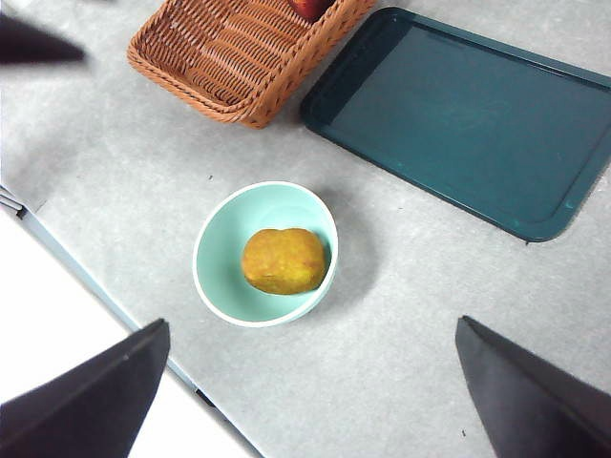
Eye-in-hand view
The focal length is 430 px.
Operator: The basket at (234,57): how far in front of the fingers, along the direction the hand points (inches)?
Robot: 16.6 in forward.
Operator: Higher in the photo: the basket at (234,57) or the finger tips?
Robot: The basket at (234,57) is higher in the photo.
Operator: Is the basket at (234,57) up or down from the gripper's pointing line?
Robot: In the gripper's frame, the vertical direction toward the basket at (234,57) is up.
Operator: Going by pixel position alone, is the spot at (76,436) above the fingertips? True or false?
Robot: False.
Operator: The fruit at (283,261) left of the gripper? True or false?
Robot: True.
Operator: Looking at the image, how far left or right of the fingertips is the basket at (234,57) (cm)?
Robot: 8.9 cm to the left to line up with the basket at (234,57).
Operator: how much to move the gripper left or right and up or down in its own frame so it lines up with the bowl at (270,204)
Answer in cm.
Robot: The in-plane displacement from the gripper axis to the bowl at (270,204) amounts to 3.9 cm to the left and 5.0 cm down.
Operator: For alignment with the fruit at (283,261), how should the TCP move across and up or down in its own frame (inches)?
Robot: In the gripper's frame, pointing the fingers straight at the fruit at (283,261) calls for a shift of 1.0 in to the left and 3.0 in down.
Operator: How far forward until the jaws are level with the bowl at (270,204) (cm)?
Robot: I'd say 26.7 cm.
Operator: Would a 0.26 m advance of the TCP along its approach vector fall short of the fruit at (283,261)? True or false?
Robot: False.
